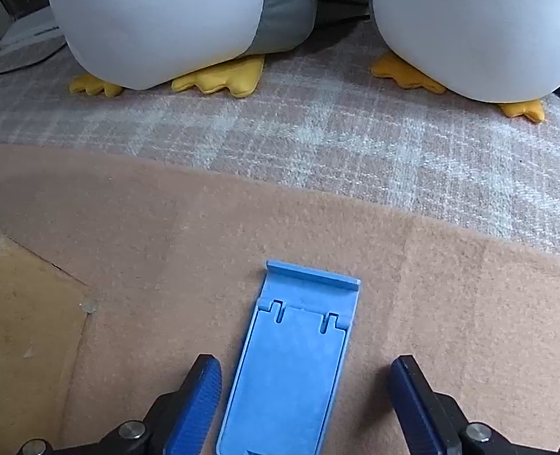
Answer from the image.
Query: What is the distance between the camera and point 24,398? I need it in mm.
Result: 94 millimetres.
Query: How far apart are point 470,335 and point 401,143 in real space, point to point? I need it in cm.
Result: Looks like 9.4 centimetres.
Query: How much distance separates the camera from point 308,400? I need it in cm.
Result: Estimated at 11.0 centimetres.
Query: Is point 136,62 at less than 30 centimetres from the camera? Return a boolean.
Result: true
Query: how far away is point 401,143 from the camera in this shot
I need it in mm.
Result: That's 160 millimetres.
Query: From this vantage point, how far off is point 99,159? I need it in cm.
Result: Around 18.2 centimetres.
